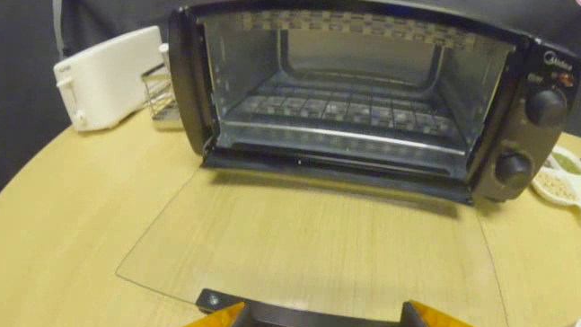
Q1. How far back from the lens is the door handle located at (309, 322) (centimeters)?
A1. around 14.2cm

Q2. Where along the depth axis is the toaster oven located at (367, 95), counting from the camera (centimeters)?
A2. around 35.9cm

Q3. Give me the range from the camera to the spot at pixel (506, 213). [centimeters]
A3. around 24.1cm

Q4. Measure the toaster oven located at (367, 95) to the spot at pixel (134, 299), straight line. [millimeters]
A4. around 362mm

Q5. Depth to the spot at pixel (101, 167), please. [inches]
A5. around 13.5in

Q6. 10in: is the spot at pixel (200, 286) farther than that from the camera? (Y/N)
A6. N

